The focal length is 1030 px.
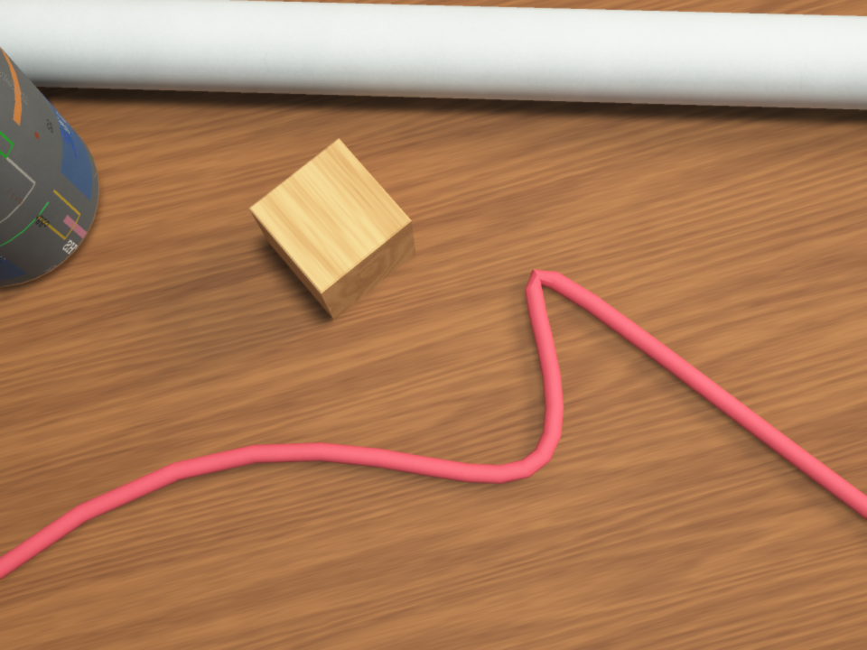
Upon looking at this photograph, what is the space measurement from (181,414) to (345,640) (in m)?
0.075

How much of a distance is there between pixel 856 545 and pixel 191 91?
223 millimetres

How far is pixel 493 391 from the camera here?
0.281 metres

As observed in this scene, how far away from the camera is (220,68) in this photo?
0.282 meters

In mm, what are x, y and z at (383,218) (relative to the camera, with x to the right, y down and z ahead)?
(-13, -27, 262)

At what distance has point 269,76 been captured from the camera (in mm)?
283

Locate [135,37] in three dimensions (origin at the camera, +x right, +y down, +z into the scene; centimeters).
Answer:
(-8.1, -7.8, 28.0)

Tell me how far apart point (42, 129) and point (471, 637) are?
167mm

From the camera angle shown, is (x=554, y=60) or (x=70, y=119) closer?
(x=554, y=60)

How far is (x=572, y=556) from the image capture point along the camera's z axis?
0.890 ft

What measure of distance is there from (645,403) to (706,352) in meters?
0.022

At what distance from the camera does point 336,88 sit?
0.940 ft

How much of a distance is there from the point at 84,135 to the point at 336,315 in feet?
0.304

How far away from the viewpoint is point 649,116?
298 millimetres

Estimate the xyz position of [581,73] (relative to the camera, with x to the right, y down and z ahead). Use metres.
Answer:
(0.040, -0.068, 0.279)

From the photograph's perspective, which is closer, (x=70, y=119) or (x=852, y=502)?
(x=852, y=502)

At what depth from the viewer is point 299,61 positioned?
11.03 inches

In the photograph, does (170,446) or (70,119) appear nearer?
(170,446)

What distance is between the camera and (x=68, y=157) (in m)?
0.268

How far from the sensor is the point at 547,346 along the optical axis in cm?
27.9
